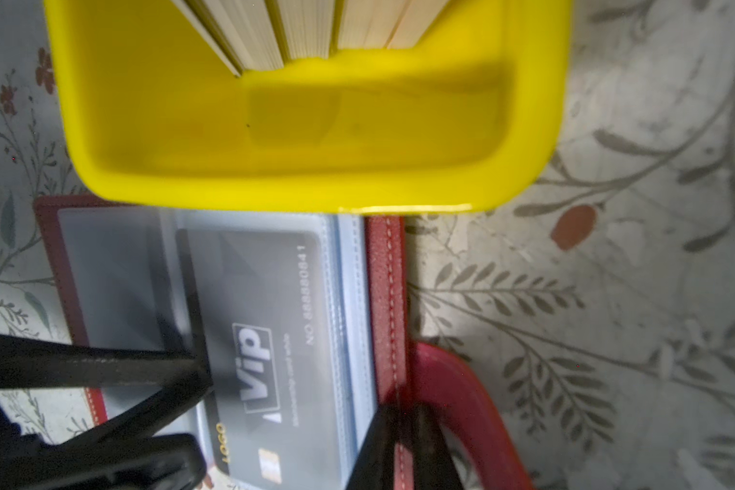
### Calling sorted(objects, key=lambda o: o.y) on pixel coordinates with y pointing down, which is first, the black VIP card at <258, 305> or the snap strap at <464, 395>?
The black VIP card.

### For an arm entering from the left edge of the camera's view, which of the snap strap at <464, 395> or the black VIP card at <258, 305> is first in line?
The black VIP card.

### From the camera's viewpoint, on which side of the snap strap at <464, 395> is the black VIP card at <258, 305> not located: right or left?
Right.

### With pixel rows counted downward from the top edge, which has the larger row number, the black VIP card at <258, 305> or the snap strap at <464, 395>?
The snap strap.

